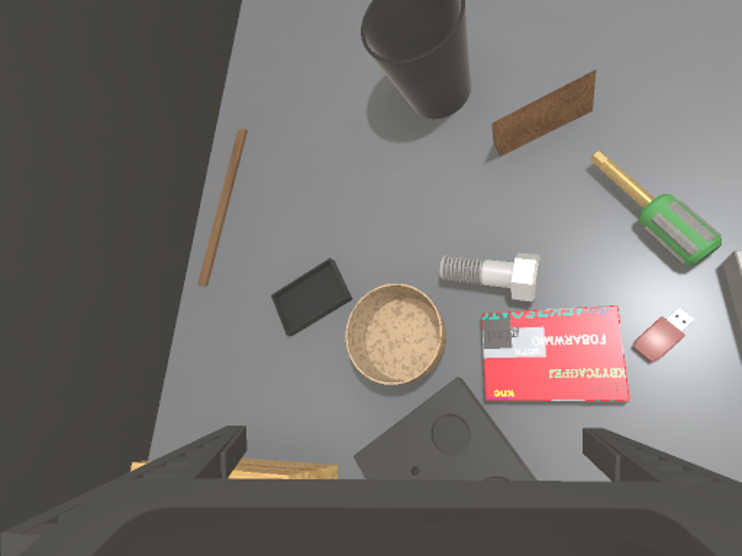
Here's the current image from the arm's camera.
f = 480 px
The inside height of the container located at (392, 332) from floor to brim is 0.03 meters.
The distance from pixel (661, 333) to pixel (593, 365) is 0.05 meters.
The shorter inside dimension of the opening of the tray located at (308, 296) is 0.04 meters.
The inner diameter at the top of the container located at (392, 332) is 0.07 meters.
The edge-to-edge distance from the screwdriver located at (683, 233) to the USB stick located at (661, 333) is 0.03 meters.
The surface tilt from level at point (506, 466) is 0°.
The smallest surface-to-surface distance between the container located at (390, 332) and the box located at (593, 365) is 0.03 meters.
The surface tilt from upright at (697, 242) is 82°.
